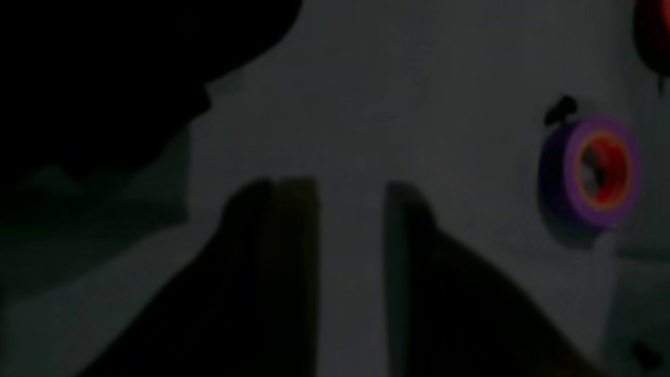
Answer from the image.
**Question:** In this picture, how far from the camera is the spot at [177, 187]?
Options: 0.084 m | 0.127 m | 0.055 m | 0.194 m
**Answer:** 0.194 m

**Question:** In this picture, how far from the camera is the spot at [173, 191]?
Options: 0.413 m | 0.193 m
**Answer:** 0.193 m

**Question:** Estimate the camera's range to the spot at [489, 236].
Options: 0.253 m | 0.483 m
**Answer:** 0.253 m

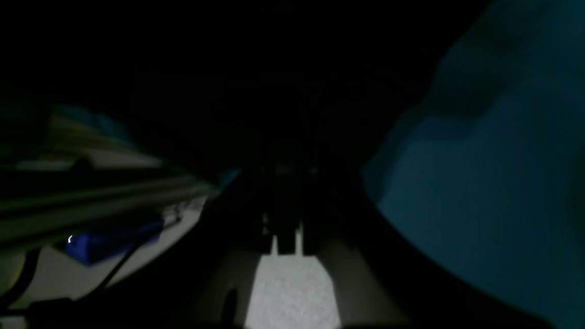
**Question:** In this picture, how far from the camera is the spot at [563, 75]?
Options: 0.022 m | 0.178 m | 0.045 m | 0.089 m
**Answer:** 0.178 m

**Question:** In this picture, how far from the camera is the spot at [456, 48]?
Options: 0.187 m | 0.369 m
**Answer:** 0.187 m

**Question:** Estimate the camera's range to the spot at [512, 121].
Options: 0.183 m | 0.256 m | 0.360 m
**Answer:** 0.183 m

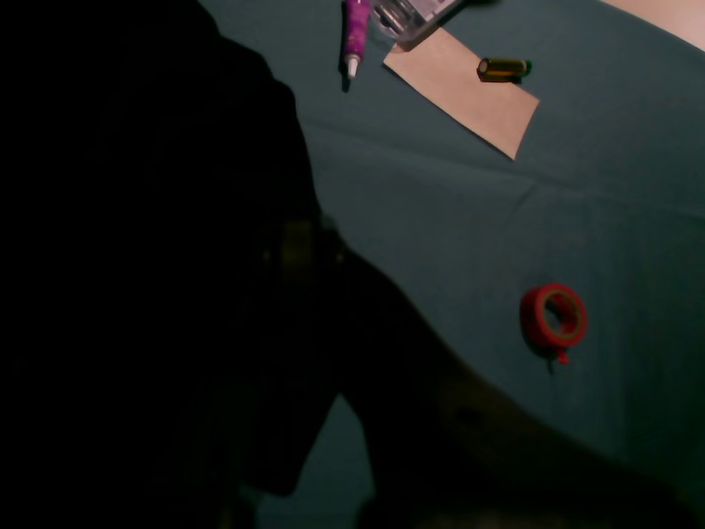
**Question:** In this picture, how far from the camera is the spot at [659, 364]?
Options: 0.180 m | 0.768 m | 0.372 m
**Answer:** 0.372 m

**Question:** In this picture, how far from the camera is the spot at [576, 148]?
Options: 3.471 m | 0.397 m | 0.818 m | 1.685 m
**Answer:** 0.397 m

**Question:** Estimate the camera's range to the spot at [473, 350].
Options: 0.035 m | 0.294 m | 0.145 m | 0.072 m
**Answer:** 0.294 m

